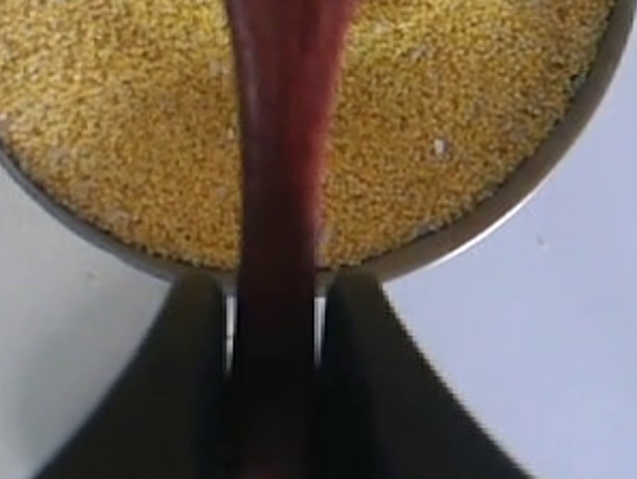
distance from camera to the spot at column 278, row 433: 10.9 centimeters
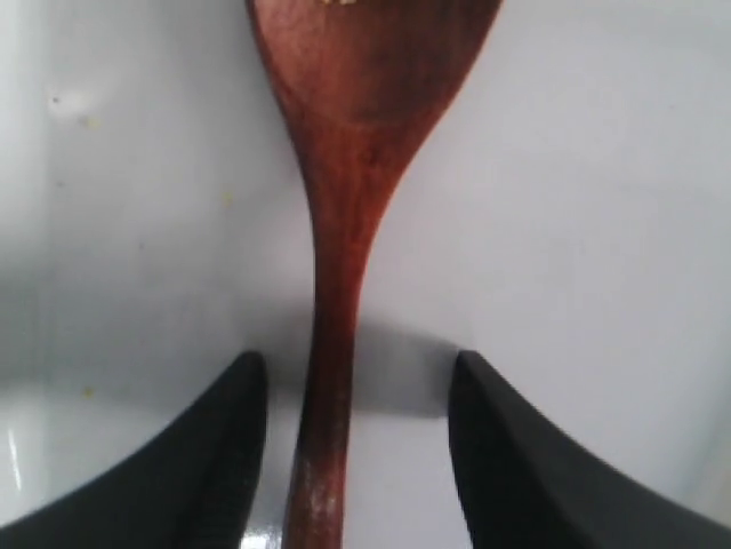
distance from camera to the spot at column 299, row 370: 12.9 centimeters
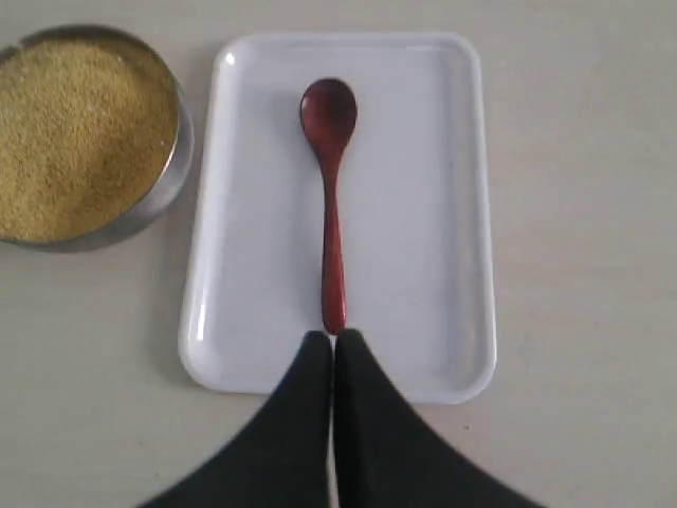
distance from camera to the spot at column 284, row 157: 37.5 centimeters
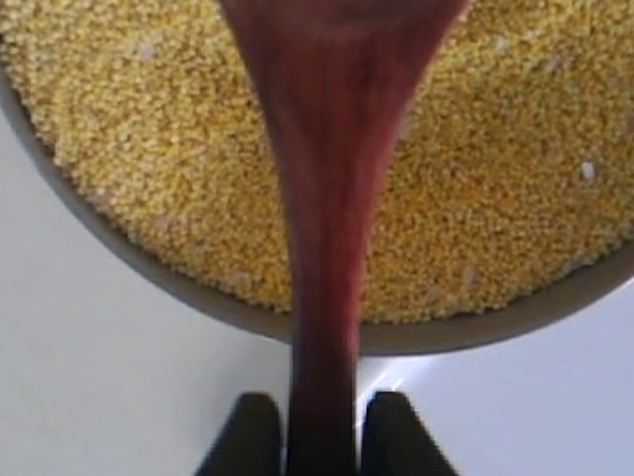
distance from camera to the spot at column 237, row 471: 9.6 centimeters
